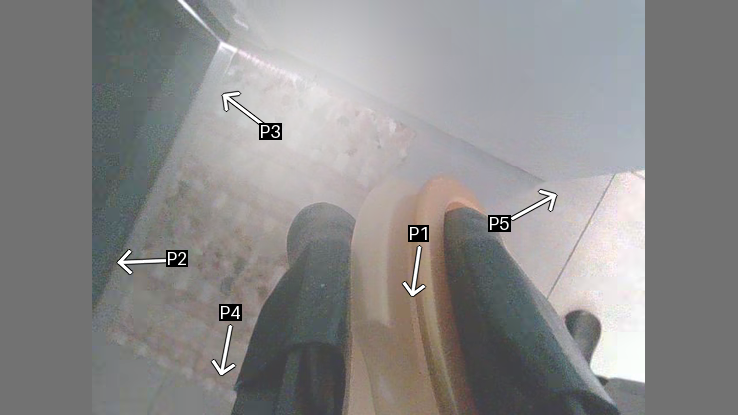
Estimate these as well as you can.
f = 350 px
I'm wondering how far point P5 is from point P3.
Roughly 65.2cm
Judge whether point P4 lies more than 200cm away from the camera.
No
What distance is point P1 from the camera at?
Roughly 6.8cm
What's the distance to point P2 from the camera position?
Roughly 68.8cm
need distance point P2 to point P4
Roughly 29.7cm
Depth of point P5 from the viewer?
Roughly 65.3cm
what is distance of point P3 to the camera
Roughly 66.7cm
